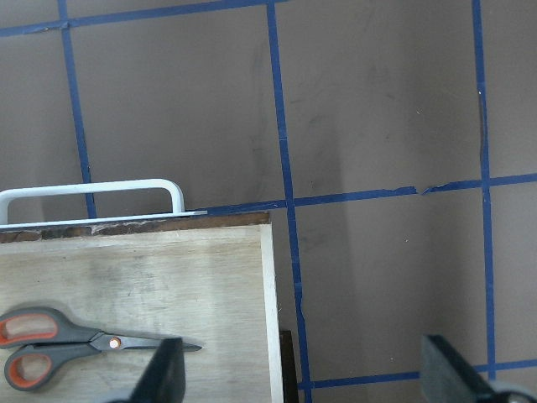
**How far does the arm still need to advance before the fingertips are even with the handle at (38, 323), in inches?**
7.7 in

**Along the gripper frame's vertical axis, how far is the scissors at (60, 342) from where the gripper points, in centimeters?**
9.1 cm down

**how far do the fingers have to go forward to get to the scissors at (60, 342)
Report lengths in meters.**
0.194 m

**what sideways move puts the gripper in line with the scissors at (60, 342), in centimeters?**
20.8 cm left

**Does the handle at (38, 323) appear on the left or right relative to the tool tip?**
Left

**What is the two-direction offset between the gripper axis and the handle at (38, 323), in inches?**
9.0 in left; 2.9 in down

